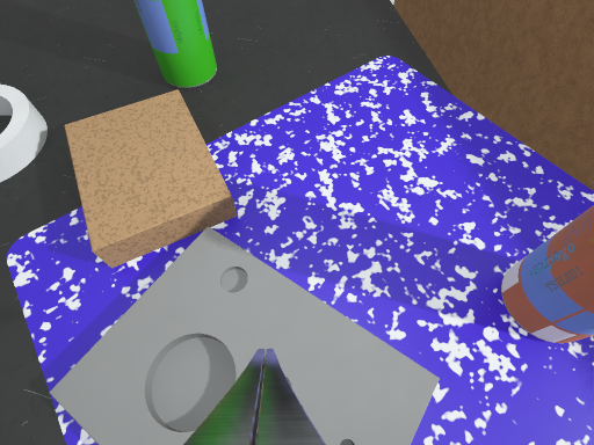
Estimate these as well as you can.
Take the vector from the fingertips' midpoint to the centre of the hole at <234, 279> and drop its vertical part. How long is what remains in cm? 7 cm
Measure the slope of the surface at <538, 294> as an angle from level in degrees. 90 deg
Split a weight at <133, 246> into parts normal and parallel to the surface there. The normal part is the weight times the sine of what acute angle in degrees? 0 deg
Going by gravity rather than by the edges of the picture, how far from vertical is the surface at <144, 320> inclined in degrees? 90 deg
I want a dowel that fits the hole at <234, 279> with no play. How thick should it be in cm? 2 cm
